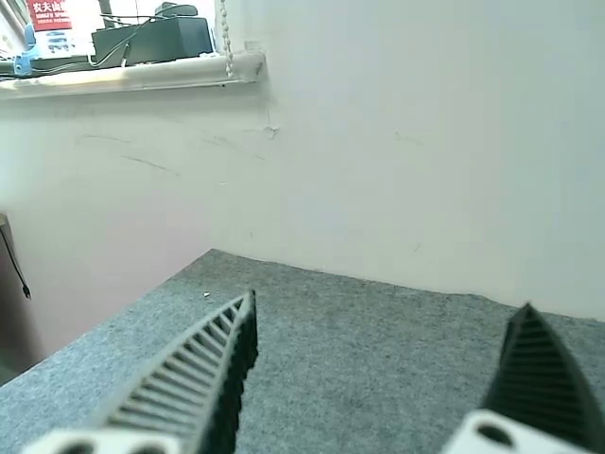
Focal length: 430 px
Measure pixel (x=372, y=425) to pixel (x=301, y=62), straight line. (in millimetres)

377mm or so.

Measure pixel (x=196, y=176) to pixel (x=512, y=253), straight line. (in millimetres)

425mm or so.

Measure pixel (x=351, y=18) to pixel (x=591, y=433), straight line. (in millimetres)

447mm or so.

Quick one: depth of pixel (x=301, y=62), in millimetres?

About 485mm from the camera.

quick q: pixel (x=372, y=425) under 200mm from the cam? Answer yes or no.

no

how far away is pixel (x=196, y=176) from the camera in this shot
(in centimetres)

62cm or so.

